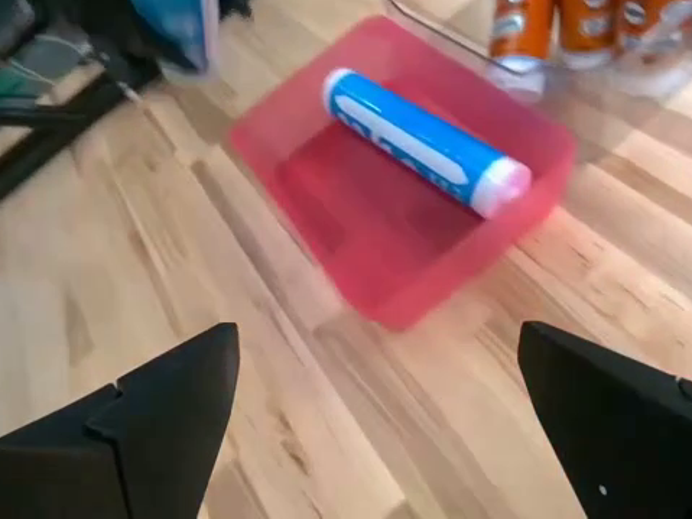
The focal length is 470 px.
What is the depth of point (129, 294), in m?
0.492
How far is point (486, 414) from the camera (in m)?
0.316
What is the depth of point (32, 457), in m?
0.045
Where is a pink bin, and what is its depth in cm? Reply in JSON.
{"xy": [308, 172], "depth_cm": 47.6}
